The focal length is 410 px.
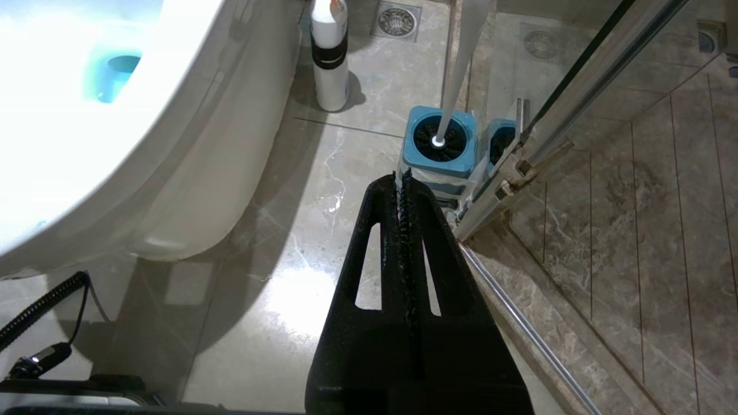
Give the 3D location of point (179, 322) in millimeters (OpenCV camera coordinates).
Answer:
(-316, 190, 665)

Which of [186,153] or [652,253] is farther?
[652,253]

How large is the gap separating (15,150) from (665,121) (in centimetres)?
107.4

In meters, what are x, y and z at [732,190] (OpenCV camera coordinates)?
(0.682, -0.031, 0.779)

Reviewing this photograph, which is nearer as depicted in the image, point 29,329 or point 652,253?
point 29,329

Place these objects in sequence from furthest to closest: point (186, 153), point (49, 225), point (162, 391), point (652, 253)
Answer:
point (652, 253) > point (162, 391) > point (186, 153) > point (49, 225)

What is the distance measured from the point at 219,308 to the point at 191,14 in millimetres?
472

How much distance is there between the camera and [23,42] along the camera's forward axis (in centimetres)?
48.3

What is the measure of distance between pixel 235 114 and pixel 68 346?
0.39 meters

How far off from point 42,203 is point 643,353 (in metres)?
0.82

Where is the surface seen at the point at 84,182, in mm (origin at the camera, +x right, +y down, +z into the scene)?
(-215, -19, 299)

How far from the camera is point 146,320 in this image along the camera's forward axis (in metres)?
0.67

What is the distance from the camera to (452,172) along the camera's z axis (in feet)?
1.90

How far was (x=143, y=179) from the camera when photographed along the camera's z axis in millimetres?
354

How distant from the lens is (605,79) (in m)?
0.27

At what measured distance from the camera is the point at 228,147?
1.915 feet

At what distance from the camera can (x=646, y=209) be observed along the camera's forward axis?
756 millimetres

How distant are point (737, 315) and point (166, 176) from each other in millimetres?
891

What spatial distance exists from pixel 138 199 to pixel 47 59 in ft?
0.98

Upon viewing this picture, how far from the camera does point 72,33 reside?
1.682 feet

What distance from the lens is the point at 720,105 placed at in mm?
849

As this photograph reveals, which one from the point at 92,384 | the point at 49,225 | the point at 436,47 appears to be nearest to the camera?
the point at 49,225

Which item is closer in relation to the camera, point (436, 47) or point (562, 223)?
point (562, 223)
